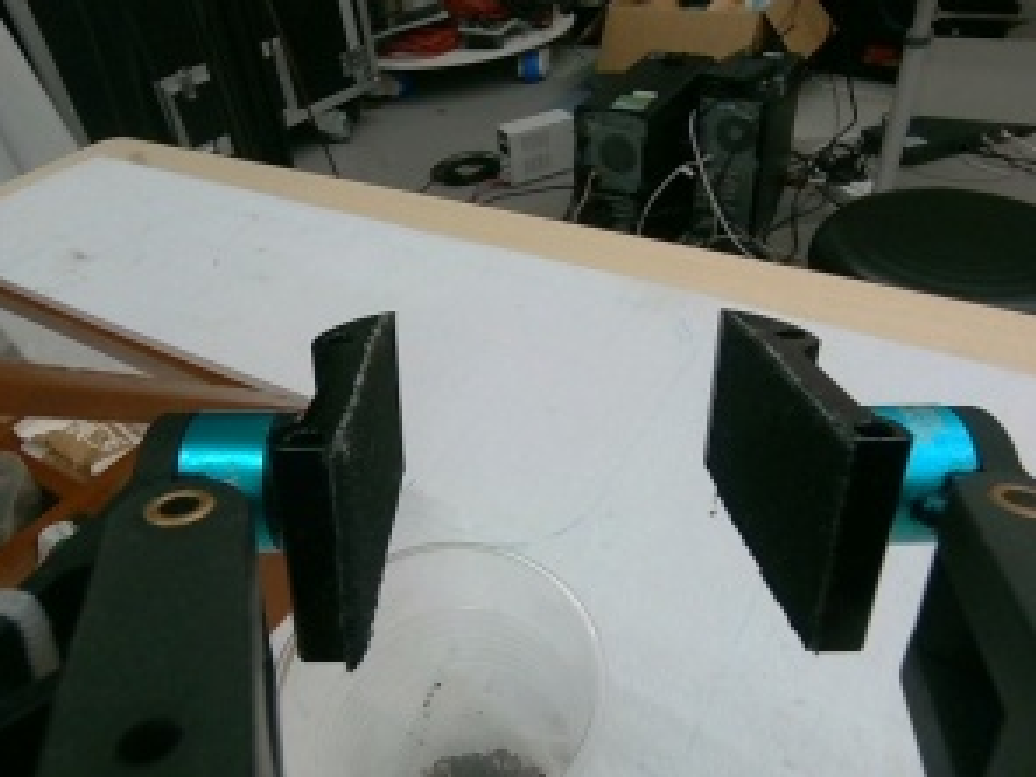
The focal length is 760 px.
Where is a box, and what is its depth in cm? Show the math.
Pixel: (659, 33)
Opposite edges: (607, 35), (827, 35)
Size in pixels = 827 - 607 = 220 px
Actual size: about 71.2 cm
Distance = focal length * actual size / size in pixels = 760 * 71.2 / 220 = 246.0 cm
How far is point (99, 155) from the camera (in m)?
0.706
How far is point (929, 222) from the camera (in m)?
0.915
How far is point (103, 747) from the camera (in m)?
0.050
